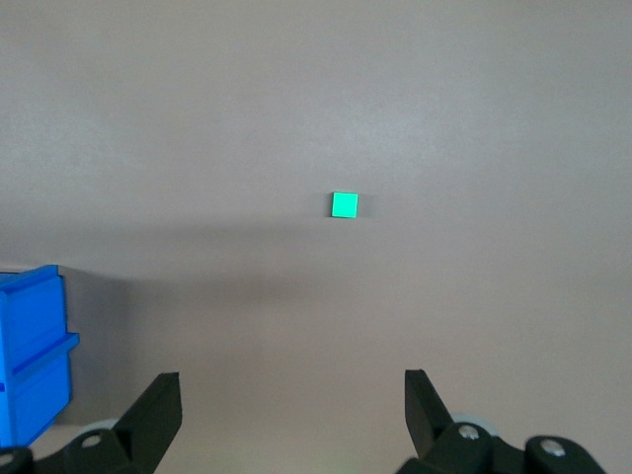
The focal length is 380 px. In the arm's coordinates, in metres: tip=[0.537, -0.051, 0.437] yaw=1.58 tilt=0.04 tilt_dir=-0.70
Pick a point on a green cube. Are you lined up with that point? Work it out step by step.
Green cube: at (346, 201)
Spot straight below the gripper: (316, 235)
Offset right in the image ≈ 0.044 m
Offset up in the image ≈ 0.053 m
Image right, in the arm's axes = (cos(yaw), sin(yaw)) = (cos(1.58), sin(1.58)) = (-0.009, 1.000)
Image up, in the arm's axes = (-sin(yaw), cos(yaw)) = (-1.000, -0.009)
Move = offset right × image right + offset up × image up = 0.044 × (-0.009, 1.000) + 0.053 × (-1.000, -0.009) = (-0.053, 0.044) m
Target = tip + move = (0.537, -0.051) + (-0.053, 0.044) = (0.484, -0.007) m
Distance to move = √((-0.053)² + 0.044²) = 0.069 m
Lined up (within 0.02 m)? 0.069 ≥ 0.02, so no
